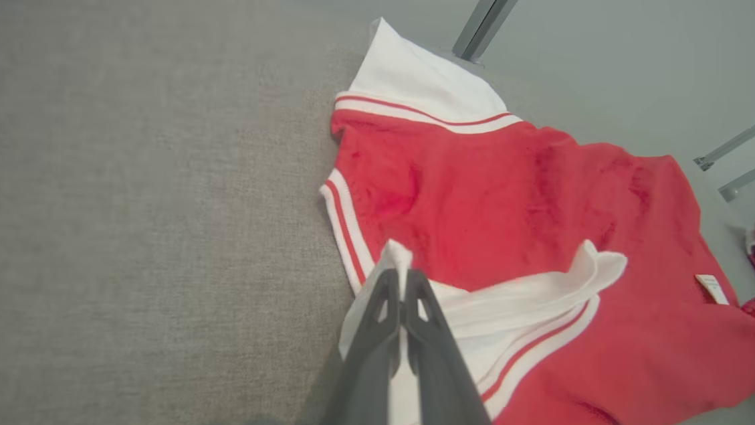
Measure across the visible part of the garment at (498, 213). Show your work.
Real size ≈ 32.5 cm
Edges: (361, 66), (687, 417)
Size in the image = √((687 - 361)² + (417 - 66)²) = 479 px
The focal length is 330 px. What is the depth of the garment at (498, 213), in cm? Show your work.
Distance = focal length · real size / size in the image = 330 · 32.5 / 479 = 22.4 cm
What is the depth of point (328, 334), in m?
0.147
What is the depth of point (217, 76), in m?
0.189
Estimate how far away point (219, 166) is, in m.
0.161
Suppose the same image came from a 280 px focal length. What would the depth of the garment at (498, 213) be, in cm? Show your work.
Distance = focal length · real size / size in the image = 280 · 32.5 / 479 = 19.0 cm
